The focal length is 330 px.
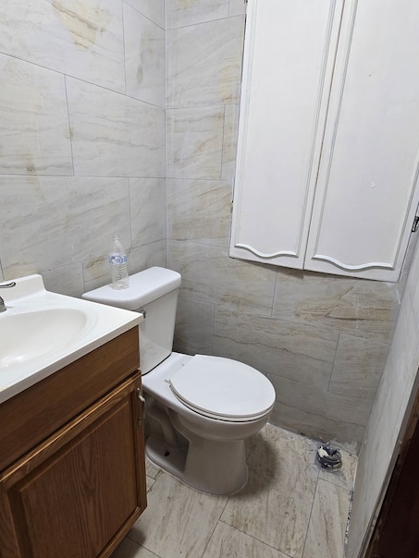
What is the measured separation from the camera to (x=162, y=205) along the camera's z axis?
1.58m

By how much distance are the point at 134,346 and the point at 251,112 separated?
1038 mm

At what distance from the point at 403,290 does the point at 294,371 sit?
0.59 m

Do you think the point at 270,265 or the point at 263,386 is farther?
the point at 270,265

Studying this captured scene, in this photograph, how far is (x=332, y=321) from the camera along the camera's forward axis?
1.41 metres

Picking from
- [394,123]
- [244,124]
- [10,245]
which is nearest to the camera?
[10,245]

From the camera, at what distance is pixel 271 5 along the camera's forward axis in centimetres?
124

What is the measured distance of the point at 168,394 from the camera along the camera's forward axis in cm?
123

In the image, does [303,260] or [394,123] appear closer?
[394,123]

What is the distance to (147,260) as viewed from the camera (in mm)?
1555

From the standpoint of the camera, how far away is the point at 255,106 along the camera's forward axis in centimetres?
133

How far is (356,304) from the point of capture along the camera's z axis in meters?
1.35

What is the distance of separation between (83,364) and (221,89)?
1223mm

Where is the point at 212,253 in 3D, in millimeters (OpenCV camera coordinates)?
(9, -117, 1577)

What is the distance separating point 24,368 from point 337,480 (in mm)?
1380

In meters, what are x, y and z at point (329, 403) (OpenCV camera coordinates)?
(0.55, 0.58, 1.50)

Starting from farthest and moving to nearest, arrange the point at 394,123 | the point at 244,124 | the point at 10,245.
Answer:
the point at 244,124 → the point at 394,123 → the point at 10,245

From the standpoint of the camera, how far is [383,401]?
117 centimetres

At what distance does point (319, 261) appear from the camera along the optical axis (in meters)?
1.36

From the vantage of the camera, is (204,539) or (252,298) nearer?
(204,539)

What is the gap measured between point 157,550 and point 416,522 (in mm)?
805

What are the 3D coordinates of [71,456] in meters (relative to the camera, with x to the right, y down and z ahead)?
(-0.32, 0.42, 0.72)

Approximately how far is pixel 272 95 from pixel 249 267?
69 centimetres
